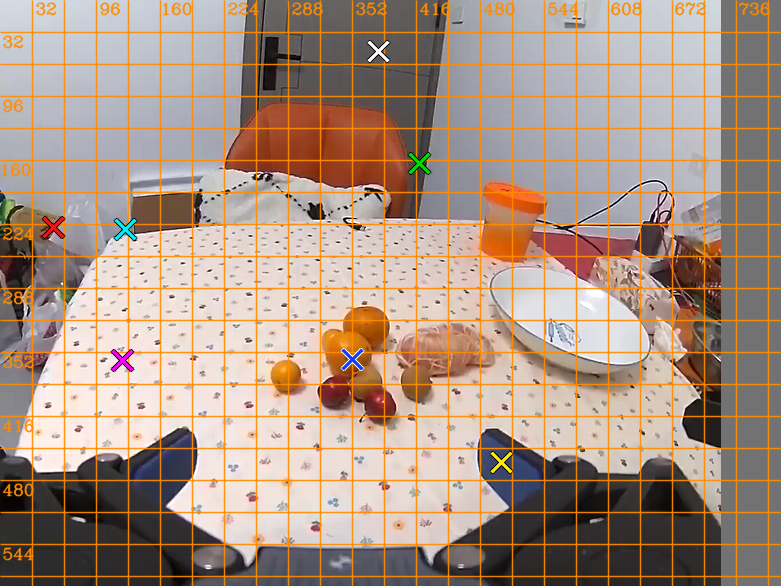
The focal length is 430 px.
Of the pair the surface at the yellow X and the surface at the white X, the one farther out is the surface at the white X.
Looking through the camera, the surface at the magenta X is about 34 centimetres away.
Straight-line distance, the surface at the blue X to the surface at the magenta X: 21 centimetres.
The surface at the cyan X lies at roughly 164 centimetres from the camera.
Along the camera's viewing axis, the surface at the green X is 202 centimetres out.
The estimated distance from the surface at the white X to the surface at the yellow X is 193 centimetres.
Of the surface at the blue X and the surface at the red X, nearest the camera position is the surface at the blue X.
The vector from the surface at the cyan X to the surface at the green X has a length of 140 centimetres.
